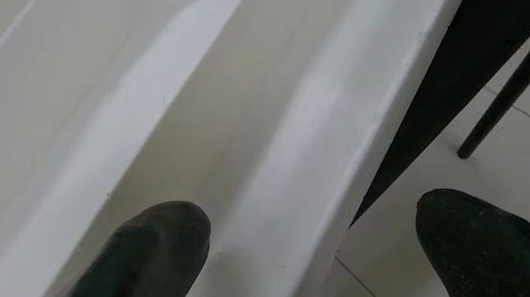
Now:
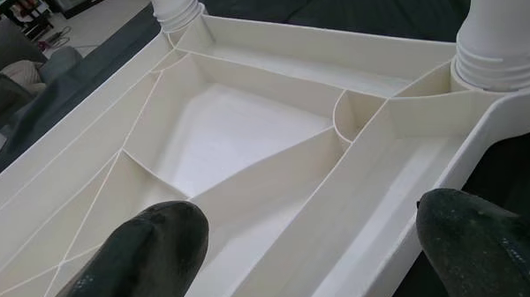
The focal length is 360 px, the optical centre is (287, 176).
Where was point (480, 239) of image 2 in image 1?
on the gripper
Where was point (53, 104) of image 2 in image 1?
out of view
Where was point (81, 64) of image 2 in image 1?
out of view
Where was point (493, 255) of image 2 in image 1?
on the gripper
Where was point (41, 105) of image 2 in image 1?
out of view
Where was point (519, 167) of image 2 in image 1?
out of view
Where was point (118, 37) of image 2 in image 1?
out of view
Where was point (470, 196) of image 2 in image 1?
on the gripper
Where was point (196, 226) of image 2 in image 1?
on the gripper
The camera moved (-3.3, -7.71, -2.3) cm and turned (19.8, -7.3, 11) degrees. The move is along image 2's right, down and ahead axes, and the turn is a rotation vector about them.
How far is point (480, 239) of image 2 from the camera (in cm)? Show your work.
Same point in image 1: it moves with the camera, so can't triangulate
Estimated depth ~ 7.2 cm
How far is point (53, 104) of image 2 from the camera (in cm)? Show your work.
Same point in image 1: out of view, so can't triangulate
Estimated depth ~ 47.4 cm
